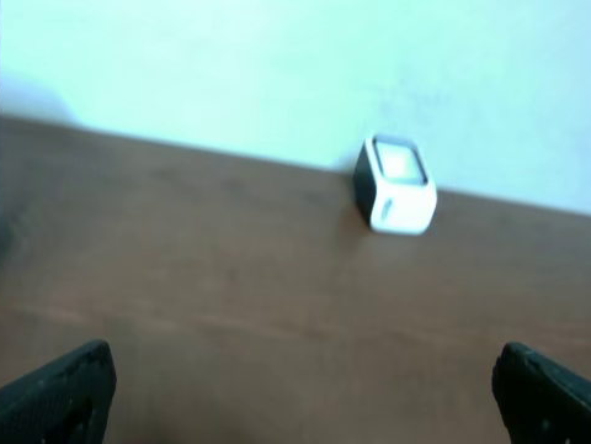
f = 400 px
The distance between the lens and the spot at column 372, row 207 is 19 in.
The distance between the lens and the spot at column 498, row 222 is 25 in.
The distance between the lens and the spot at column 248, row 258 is 16 in.
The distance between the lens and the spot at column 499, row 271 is 20 in.
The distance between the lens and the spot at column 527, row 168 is 27 in.
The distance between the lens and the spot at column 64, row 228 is 15 in.
